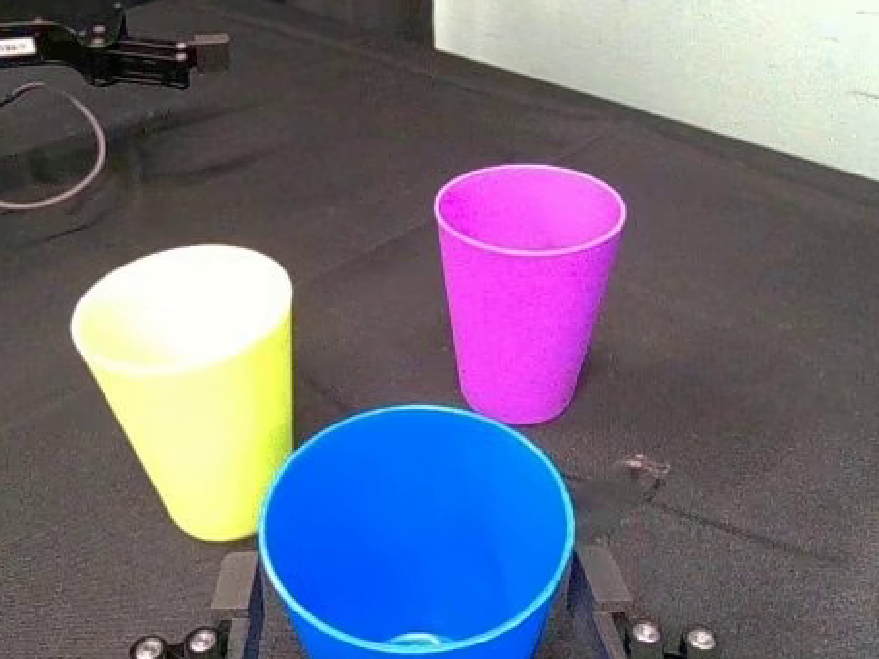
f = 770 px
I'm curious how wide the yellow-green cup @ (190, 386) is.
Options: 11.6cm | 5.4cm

5.4cm

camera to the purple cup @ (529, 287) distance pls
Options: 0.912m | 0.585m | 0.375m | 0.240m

0.240m

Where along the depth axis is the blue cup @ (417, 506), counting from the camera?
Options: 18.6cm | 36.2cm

18.6cm

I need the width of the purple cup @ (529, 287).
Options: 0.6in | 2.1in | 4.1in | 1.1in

2.1in

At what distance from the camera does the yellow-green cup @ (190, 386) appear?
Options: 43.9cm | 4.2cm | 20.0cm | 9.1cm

20.0cm

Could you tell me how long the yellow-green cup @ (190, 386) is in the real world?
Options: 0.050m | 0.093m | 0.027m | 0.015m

0.093m

